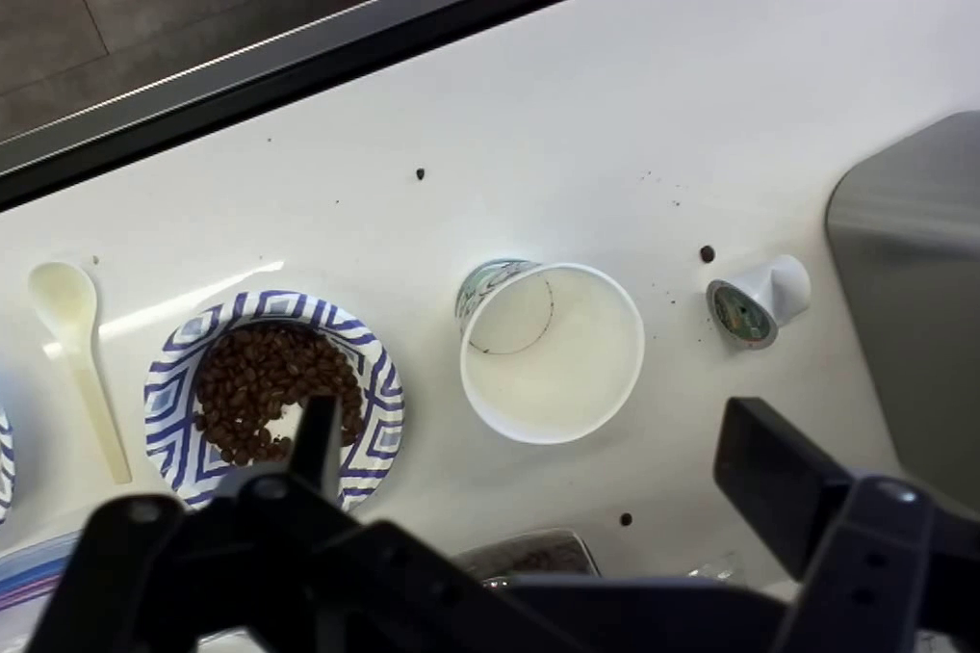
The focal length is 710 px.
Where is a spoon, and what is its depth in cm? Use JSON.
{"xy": [87, 376], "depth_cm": 42.4}
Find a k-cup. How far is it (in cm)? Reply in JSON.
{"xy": [760, 296], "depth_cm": 40.7}
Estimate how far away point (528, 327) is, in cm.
43.7
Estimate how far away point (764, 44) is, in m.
0.405
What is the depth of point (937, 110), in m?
0.421
